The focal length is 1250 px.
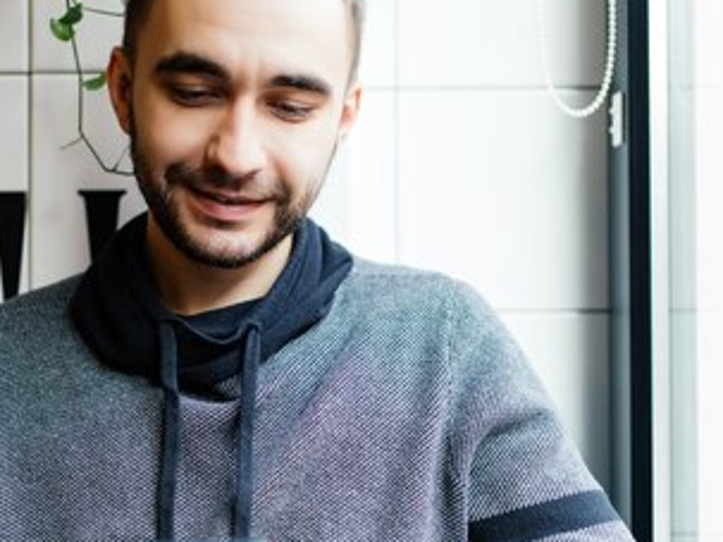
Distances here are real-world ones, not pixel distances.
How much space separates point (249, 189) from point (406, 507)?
1.23 ft

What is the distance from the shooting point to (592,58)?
178cm

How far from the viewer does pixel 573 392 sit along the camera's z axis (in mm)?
1765

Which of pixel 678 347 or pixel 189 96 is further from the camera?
pixel 678 347

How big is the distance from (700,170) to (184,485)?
78 centimetres

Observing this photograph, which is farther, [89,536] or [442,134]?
[442,134]

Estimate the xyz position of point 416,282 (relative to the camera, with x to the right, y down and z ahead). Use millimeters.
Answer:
(64, 14, 1474)

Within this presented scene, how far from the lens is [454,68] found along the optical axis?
69.8 inches

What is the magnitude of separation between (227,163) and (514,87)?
0.63m

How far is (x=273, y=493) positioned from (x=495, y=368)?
281 mm

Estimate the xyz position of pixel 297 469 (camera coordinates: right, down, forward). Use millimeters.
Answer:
(-69, 214, 1340)

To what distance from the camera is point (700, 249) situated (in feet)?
5.38

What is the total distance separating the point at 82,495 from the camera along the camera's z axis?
134 centimetres

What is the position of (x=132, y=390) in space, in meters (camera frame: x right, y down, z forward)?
(-0.26, 0.13, 1.38)

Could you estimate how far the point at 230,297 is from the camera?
1429 millimetres

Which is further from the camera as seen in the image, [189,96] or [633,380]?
[633,380]

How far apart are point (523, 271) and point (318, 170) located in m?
0.52

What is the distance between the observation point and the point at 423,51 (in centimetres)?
177

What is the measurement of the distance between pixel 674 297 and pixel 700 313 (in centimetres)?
6

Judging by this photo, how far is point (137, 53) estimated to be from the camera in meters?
1.36

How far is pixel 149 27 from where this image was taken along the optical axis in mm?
1341
